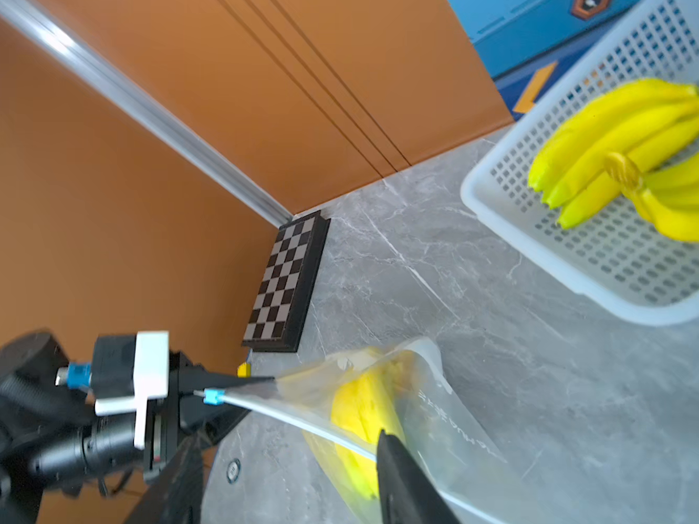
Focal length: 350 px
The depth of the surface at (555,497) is 38 cm.
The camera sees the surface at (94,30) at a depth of 63 cm.
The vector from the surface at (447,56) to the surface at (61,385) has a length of 64 cm.
